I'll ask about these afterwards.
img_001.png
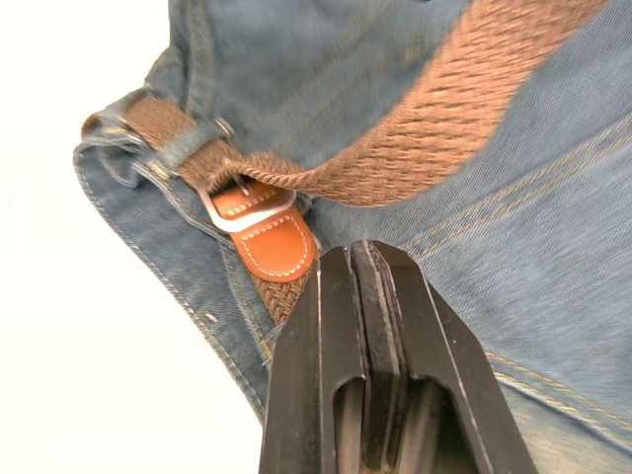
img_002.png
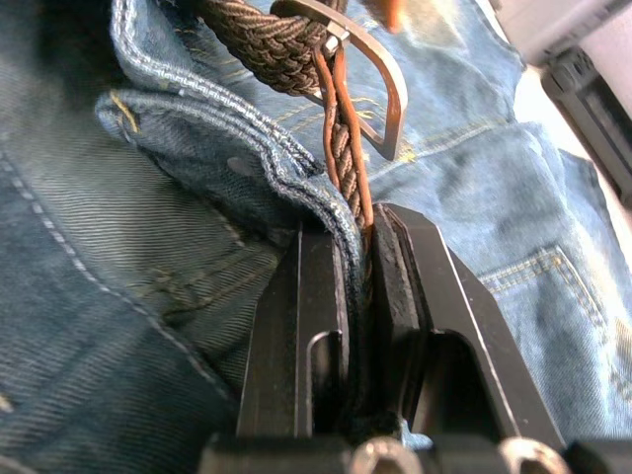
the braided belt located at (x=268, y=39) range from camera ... 10.2cm.
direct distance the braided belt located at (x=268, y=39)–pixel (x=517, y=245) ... 17.1cm.
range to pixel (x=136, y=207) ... 11.0cm.
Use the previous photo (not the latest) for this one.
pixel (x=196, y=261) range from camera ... 13.5cm.
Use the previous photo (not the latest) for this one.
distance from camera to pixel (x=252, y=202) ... 13.1cm.
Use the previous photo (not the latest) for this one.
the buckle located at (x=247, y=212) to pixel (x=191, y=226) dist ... 2.2cm.
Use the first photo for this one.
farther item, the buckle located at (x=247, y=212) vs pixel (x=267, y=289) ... The buckle located at (x=247, y=212).
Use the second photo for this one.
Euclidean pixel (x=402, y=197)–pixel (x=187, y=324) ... 11.7cm.
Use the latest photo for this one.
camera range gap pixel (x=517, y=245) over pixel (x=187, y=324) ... 10.7cm.
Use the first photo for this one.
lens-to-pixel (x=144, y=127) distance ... 13.9cm.
